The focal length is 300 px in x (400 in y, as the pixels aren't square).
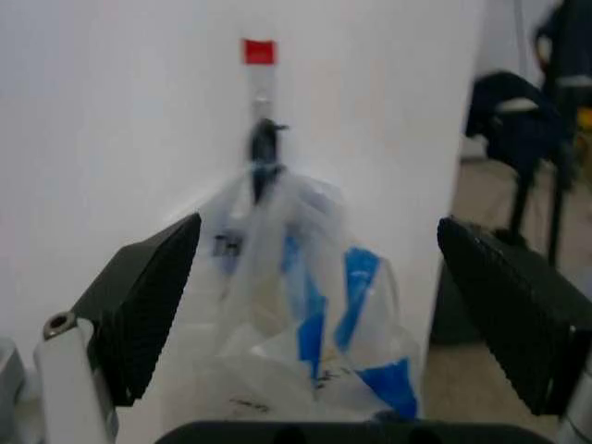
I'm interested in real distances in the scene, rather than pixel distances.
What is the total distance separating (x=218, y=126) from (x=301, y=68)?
144mm

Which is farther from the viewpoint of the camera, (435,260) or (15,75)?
(435,260)

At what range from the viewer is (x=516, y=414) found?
0.88 m

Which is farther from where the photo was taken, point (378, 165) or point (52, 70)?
point (378, 165)

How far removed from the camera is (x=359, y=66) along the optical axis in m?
0.51

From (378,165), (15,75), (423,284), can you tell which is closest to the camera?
(15,75)

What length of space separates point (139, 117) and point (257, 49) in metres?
0.17

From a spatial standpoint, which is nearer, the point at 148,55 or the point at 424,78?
the point at 148,55

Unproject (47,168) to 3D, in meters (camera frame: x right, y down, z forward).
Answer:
(-0.270, -0.046, 0.329)

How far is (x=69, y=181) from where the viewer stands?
342 millimetres

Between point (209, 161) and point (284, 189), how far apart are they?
120mm

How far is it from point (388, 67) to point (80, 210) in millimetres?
505

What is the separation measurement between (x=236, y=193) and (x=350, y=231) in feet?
0.83

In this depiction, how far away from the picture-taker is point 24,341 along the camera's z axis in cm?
35.6

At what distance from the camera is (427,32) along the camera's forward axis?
0.57 metres

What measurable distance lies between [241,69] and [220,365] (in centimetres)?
32.1

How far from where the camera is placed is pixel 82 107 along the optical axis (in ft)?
1.09

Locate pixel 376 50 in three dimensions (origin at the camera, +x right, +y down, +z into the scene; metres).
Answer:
(0.147, -0.228, 0.523)

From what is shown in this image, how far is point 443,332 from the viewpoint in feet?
3.50

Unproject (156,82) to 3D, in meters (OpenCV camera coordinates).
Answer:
(-0.165, -0.129, 0.364)

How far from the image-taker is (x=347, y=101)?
51.5 cm

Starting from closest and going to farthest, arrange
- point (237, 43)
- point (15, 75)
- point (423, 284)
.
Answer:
1. point (15, 75)
2. point (237, 43)
3. point (423, 284)

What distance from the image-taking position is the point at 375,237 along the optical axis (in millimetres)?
628
